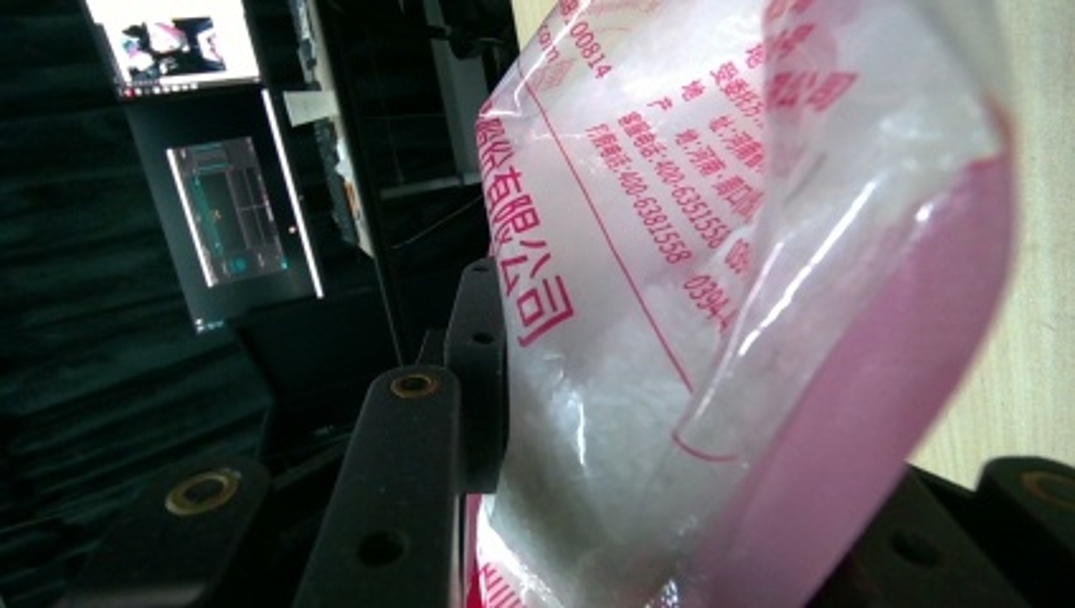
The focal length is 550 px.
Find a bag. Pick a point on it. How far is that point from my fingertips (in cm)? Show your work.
Where the fingertips would meet: pixel (561, 280), depth ≈ 10.8 cm
Bag: pixel (721, 143), depth ≈ 10.5 cm
Forward = object depth − fingertip depth = 10.5 − 10.8 = -0.3 cm
Right of the fingertips ≈ 3.0 cm
Down from the fingertips ≈ -2.6 cm
Straight-line distance = √(forward² + right² + down²) = √((-0.3)² + 3.0² + (-2.6)²) = 4.0 cm
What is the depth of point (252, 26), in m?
1.58
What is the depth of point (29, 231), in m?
1.87
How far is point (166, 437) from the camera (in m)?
2.17
